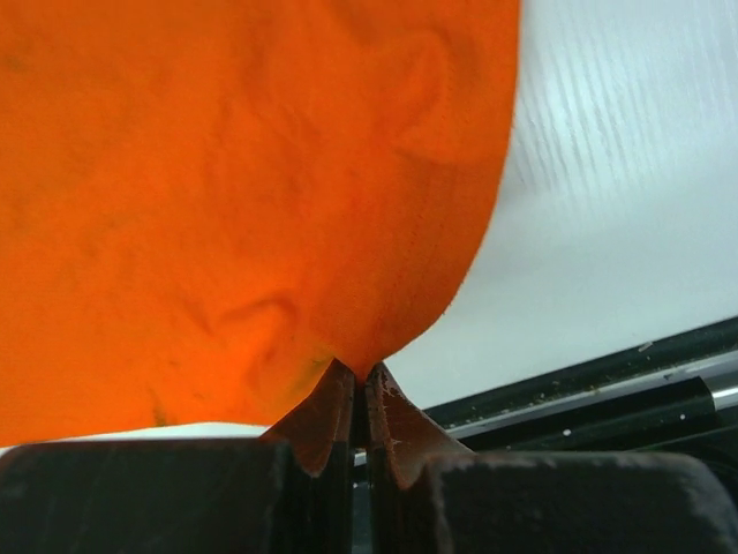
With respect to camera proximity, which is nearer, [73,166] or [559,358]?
[73,166]

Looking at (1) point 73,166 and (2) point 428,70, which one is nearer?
(2) point 428,70

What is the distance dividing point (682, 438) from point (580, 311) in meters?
0.08

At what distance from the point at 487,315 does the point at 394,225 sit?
5.9cm

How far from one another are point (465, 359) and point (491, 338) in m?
0.01

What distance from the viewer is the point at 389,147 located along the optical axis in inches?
6.16

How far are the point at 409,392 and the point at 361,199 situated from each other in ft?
0.32

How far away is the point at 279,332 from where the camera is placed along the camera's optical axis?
199 millimetres

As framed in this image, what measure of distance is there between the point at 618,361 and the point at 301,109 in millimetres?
158

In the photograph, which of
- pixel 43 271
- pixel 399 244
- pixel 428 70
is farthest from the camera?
pixel 43 271

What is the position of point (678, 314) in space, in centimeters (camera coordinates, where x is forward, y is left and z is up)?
(18.9, -11.8, -1.4)

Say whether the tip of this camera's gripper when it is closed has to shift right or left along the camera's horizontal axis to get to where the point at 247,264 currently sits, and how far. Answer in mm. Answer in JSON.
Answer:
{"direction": "left", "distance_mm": 44}

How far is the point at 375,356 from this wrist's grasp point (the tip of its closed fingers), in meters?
0.007

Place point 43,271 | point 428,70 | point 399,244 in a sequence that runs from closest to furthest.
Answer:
point 428,70
point 399,244
point 43,271

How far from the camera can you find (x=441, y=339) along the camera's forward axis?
20.5 centimetres

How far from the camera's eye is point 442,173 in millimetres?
158

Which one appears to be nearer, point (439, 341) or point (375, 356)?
point (375, 356)

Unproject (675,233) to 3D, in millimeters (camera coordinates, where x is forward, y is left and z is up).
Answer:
(172, -106, 15)

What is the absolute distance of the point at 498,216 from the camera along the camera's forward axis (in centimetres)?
17.5

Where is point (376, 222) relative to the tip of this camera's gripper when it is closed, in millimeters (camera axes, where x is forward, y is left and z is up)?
(18, -5, 46)

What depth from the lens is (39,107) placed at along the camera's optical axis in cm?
16.6

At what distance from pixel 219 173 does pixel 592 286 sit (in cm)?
14.0

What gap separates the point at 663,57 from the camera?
0.14 metres

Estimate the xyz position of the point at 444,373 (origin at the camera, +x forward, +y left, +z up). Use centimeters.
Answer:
(21.4, -3.2, -4.1)

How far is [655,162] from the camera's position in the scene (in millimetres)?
160

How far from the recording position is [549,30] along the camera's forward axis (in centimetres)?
14.4

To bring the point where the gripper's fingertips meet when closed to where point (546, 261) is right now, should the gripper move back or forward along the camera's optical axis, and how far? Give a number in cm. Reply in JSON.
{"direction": "forward", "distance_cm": 3.4}
